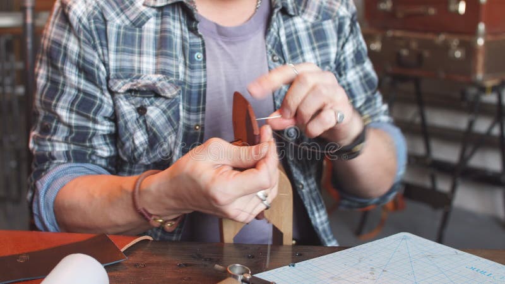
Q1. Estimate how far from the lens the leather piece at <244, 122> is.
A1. Approx. 1.18 m.

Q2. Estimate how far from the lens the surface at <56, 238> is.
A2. Approx. 1.17 m.

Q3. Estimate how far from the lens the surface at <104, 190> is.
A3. Approx. 1.26 m.

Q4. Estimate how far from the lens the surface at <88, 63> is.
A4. Approx. 1.35 m.

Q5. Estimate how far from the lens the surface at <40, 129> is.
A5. Approx. 1.37 m.

